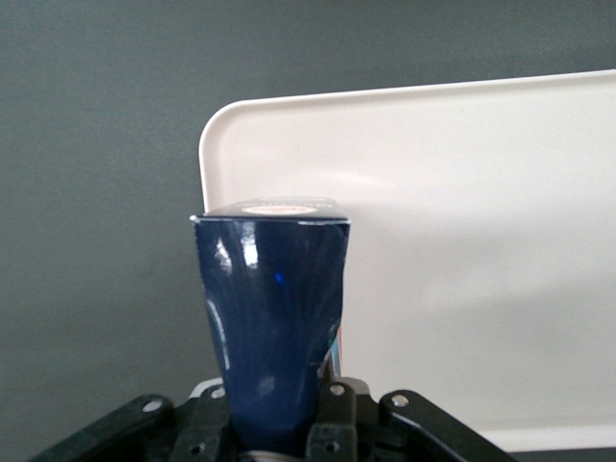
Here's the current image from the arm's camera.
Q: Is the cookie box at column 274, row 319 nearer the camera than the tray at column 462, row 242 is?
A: yes
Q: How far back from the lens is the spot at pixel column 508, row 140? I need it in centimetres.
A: 26 cm
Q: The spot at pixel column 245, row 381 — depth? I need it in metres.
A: 0.10 m
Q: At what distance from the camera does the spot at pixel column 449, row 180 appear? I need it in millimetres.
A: 260 mm
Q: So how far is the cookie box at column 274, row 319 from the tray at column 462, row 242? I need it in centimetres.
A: 21 cm
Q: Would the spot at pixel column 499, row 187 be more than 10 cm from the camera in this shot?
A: yes
